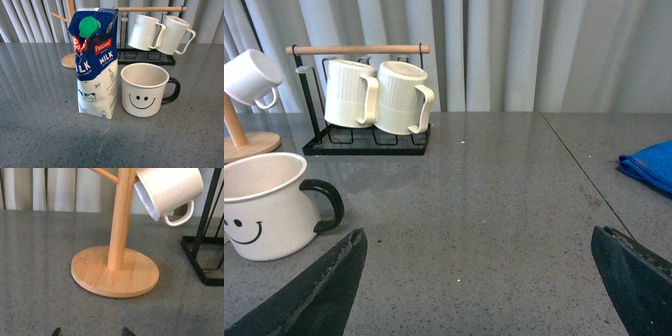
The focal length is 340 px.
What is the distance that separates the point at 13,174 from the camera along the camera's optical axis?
633 mm

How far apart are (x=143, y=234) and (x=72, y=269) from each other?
8.27 inches

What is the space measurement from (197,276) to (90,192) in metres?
0.277

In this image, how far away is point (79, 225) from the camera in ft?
2.150

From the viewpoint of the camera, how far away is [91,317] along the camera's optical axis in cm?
41.6

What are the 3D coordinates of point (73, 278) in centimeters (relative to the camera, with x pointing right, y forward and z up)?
(-5.7, 48.8, -3.9)

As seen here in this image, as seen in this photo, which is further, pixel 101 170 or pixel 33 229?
pixel 33 229

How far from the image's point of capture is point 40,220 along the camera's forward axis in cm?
66.2

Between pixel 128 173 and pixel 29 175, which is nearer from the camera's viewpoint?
pixel 128 173

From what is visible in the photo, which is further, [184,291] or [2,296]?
[184,291]

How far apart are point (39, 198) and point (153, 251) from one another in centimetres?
25.7

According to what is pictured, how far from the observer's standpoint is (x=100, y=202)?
70.4 centimetres

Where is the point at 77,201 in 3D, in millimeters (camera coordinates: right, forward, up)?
(-72, 695, 105)

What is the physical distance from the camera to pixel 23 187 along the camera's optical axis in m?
0.662

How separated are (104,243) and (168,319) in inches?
8.16

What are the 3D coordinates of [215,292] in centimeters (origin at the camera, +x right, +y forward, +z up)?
(14.3, 49.9, -5.8)

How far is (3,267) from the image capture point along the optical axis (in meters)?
0.491

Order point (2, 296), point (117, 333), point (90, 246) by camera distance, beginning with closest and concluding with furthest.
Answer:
point (117, 333) < point (2, 296) < point (90, 246)

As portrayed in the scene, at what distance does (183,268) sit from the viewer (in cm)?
55.0

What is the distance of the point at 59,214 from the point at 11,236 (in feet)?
0.460

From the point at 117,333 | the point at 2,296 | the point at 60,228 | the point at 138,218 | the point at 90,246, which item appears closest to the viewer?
the point at 117,333

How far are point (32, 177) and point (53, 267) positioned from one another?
240 millimetres

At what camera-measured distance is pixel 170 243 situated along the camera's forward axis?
62.6cm
